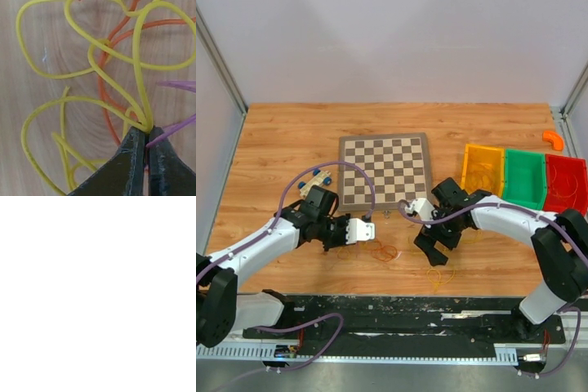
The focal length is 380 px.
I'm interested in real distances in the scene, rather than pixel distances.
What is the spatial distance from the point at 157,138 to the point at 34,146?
0.331ft

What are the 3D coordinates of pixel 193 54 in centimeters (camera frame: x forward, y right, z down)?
(16.7, 4.3, -2.0)

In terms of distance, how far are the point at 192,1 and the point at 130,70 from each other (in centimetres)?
4.3

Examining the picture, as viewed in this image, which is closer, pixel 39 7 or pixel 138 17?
pixel 138 17

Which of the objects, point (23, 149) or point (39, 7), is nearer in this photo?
point (39, 7)

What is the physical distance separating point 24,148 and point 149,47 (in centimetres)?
8.8

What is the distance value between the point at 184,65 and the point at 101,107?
0.155 feet

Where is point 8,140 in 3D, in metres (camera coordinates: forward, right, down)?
(0.213, -0.047, 0.023)

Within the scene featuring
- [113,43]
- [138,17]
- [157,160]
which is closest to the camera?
[157,160]

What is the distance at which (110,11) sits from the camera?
17.5cm

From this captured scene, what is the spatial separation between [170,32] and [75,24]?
1.77 inches

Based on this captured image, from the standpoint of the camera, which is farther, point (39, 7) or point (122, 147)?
point (39, 7)

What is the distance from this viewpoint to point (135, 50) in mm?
152

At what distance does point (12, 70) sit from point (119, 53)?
58mm

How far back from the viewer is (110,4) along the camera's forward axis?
174 millimetres

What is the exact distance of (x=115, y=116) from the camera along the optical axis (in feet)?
0.620

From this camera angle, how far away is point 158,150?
4.36 inches

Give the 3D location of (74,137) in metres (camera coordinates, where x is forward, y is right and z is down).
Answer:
(0.200, -0.011, 0.020)

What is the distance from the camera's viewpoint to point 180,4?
164 mm

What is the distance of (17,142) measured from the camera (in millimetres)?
212

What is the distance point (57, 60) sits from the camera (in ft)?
0.627

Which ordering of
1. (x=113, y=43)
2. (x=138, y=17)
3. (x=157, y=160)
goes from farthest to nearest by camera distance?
1. (x=113, y=43)
2. (x=138, y=17)
3. (x=157, y=160)

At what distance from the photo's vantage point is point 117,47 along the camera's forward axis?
0.587 feet
